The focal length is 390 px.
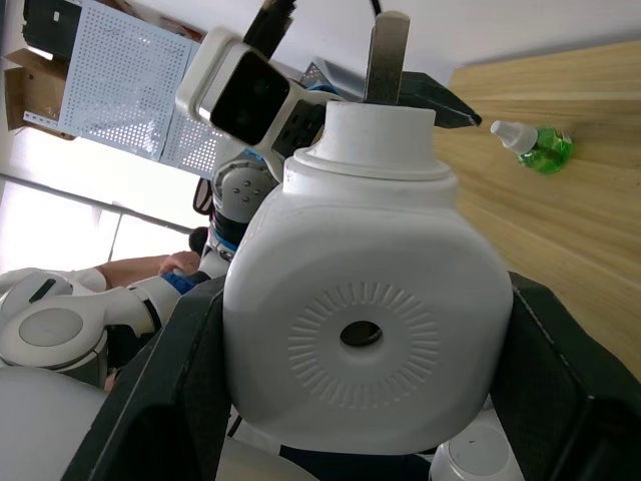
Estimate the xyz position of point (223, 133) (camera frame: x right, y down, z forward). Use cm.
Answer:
(-5.0, -5.5, 19.8)

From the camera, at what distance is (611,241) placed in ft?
1.033

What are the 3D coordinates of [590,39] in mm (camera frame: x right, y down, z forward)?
(279, -210, 395)

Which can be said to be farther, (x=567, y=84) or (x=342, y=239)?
(x=567, y=84)

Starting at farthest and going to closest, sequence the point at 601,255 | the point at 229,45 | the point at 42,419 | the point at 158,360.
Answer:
1. the point at 601,255
2. the point at 42,419
3. the point at 229,45
4. the point at 158,360

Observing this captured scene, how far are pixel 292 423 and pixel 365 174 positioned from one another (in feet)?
0.174

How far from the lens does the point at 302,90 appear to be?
21.4cm

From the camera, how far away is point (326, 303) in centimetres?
7.2

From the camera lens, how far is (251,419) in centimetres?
8.1

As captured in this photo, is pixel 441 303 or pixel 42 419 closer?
pixel 441 303

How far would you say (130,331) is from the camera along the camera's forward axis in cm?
30.6

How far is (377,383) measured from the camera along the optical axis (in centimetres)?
7.9

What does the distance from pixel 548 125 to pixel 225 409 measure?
1.506ft

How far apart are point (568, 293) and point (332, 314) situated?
34.4cm

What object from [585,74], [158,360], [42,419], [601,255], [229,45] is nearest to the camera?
[158,360]

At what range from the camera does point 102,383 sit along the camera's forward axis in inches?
11.40

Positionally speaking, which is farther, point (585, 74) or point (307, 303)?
point (585, 74)

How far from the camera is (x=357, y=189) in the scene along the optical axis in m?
0.071

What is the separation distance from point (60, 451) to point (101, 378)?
8.4 centimetres

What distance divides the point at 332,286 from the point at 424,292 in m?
0.017

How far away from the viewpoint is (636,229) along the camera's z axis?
11.76 inches

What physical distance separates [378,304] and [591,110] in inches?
16.19

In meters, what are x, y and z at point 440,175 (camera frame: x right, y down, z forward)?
(0.023, -0.013, 0.075)
